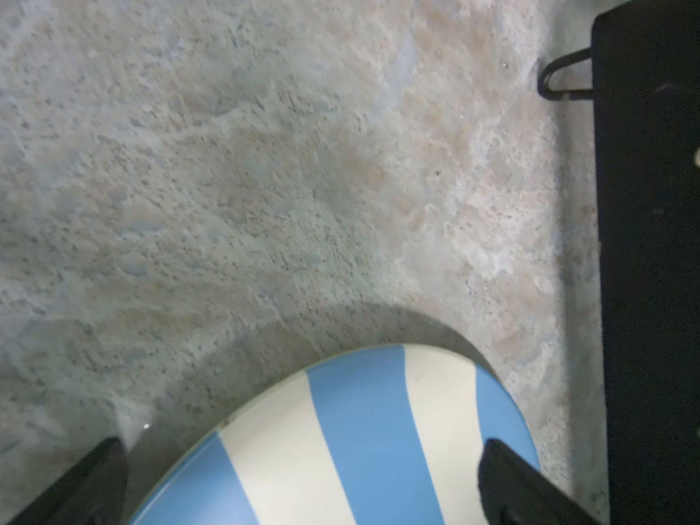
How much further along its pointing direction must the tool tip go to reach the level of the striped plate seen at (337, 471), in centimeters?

1.5 centimeters along the approach axis.

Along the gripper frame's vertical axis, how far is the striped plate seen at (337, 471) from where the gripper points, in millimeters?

The TCP, moving up or down in gripper coordinates to center on the striped plate seen at (337, 471), needs to go 28 millimeters down.

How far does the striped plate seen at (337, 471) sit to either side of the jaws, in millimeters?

For the striped plate seen at (337, 471): 12 millimeters right.

